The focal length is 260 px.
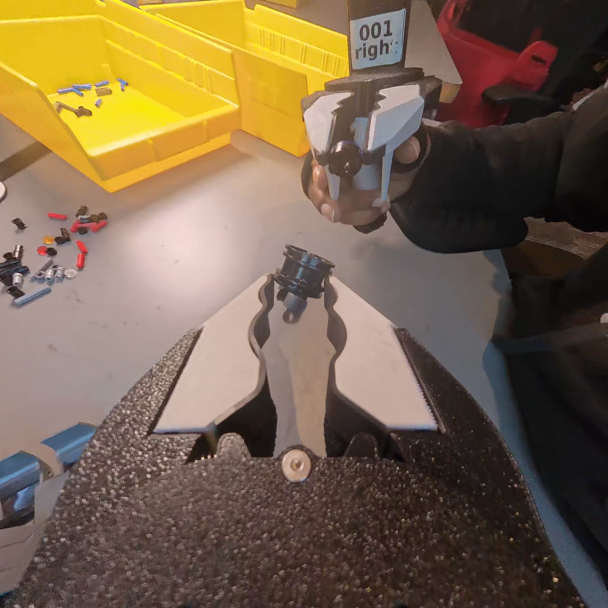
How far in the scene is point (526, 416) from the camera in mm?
208

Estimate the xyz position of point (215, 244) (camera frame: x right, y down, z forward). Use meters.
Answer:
(-0.094, -0.063, 0.272)

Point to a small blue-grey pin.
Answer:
(294, 306)

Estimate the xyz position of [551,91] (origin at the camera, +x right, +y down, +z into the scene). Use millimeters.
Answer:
(784, -673, 807)

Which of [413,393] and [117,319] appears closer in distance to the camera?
[413,393]

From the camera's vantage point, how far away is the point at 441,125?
256 millimetres

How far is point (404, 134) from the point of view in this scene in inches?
5.26

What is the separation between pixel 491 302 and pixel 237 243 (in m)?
0.284

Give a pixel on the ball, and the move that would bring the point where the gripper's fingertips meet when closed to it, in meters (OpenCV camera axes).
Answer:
(344, 158), offset (0.018, -0.052, -0.036)

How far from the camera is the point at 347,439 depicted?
0.252 ft

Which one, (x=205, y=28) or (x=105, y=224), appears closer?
(x=105, y=224)

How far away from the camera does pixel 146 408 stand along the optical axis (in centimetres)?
6.7

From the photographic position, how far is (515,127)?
26.3 cm

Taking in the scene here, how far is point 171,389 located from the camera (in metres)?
0.072

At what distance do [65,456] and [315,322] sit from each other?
7.40 inches

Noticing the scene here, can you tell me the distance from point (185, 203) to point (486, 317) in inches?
14.07

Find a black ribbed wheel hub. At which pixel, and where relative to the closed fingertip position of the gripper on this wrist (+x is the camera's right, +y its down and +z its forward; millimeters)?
[304,270], offset (0, -3, -18)

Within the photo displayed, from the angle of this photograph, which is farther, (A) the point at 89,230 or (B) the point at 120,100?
(B) the point at 120,100

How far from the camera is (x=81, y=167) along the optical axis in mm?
290

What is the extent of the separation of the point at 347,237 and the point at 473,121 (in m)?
0.853

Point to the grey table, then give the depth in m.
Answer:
(164,250), 0.259 m
